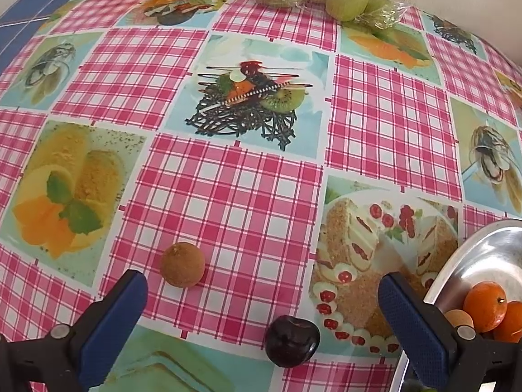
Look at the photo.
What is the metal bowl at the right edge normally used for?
It is normally used for holding or serving food.
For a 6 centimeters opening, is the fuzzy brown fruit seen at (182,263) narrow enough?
Yes
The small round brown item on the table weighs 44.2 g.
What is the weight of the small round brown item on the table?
It weighs 44.2 g.
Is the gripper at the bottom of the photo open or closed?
The gripper is open.
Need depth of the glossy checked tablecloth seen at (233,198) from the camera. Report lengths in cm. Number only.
17.6
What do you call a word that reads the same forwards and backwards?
A palindrome
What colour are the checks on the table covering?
Pink and white
